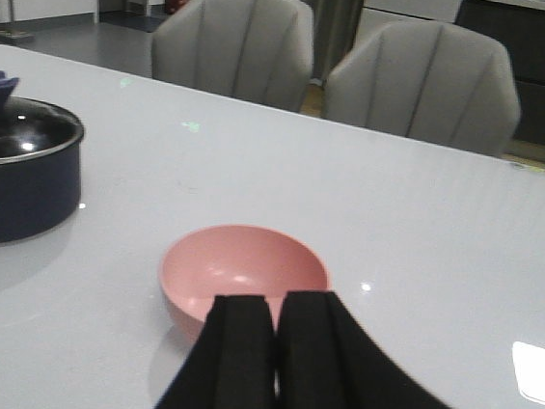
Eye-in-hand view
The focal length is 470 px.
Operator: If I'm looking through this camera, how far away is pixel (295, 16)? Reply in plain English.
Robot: Pixel (295, 16) sits about 53 in away.
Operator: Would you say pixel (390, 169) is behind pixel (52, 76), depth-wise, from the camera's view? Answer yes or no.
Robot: No
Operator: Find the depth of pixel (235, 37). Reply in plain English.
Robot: It's roughly 56 in from the lens.
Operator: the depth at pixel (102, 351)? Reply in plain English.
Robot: Estimated at 14 in.
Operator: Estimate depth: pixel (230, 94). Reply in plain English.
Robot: Pixel (230, 94) sits about 58 in away.
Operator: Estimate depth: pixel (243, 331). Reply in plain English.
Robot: Somewhere near 4 in.
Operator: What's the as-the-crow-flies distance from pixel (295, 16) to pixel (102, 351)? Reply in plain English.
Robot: It comes to 47 in.
